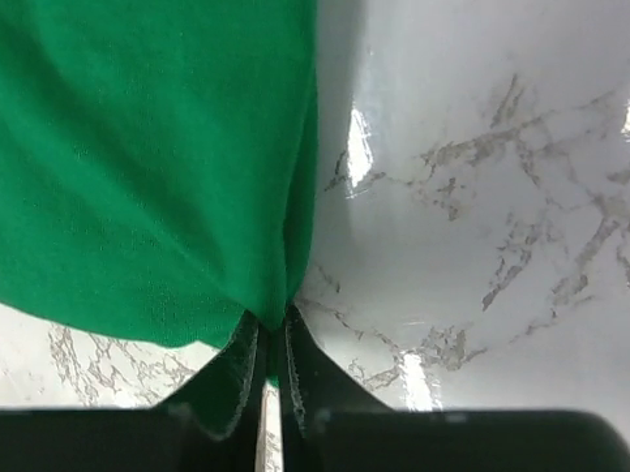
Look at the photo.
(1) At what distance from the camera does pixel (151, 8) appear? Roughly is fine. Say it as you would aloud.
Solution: eleven centimetres
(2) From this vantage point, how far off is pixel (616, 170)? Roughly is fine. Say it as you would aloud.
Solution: ten centimetres
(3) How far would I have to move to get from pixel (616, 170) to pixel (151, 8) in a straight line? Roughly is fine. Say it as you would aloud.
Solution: ten centimetres
